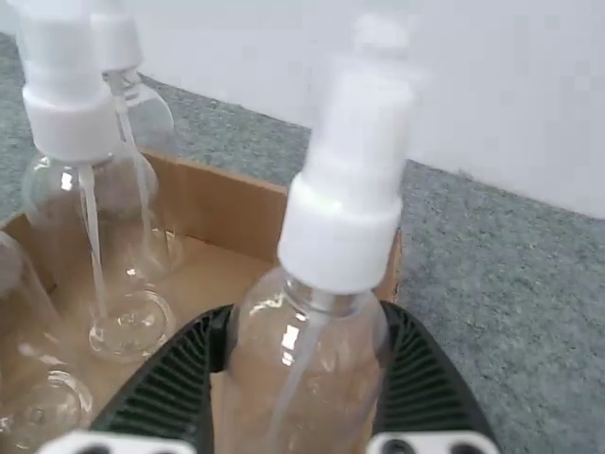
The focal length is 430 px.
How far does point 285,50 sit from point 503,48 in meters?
0.202

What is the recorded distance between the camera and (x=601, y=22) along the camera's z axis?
1.026ft

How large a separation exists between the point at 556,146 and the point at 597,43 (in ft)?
0.297

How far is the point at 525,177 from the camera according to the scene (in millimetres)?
411

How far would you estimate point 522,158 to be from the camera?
0.401 metres

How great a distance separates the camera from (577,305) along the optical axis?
0.342 m

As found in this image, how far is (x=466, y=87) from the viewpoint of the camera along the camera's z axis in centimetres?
38.4

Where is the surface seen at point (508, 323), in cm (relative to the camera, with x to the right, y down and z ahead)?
(15.9, 7.6, 32.7)

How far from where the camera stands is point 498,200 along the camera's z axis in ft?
1.356

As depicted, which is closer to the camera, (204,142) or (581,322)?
(581,322)

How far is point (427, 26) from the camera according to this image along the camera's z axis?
1.217 feet

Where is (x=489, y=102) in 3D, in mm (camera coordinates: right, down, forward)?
(169, -108, 383)

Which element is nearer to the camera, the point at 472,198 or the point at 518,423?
the point at 518,423

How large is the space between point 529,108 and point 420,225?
0.136 meters

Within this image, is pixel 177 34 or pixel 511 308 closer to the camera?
pixel 511 308

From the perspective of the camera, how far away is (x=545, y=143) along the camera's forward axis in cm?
38.4

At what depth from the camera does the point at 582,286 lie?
0.356 metres

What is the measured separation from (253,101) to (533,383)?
0.380 metres

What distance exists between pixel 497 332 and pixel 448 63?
22.9 centimetres

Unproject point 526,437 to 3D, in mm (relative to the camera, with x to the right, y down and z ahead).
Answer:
(142, 133, 267)

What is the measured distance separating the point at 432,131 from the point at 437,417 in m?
0.379
